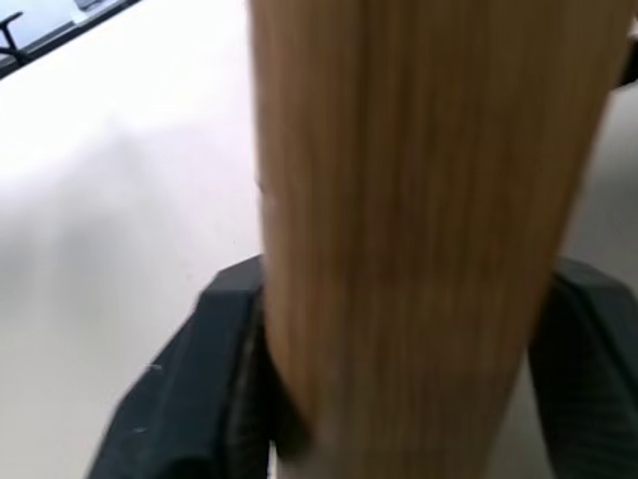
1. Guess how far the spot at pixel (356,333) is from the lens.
64 millimeters
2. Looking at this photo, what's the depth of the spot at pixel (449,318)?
63 millimeters
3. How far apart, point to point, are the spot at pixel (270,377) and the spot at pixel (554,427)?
37 millimeters
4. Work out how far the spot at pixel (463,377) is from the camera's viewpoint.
68 millimeters
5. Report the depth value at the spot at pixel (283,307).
66 millimeters
